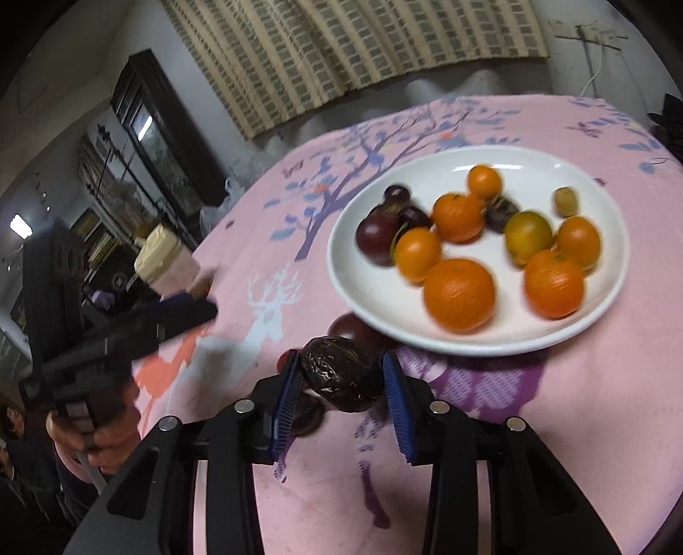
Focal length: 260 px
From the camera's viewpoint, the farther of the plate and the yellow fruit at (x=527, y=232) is the plate.
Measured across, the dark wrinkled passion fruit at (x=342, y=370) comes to 4.4 cm.
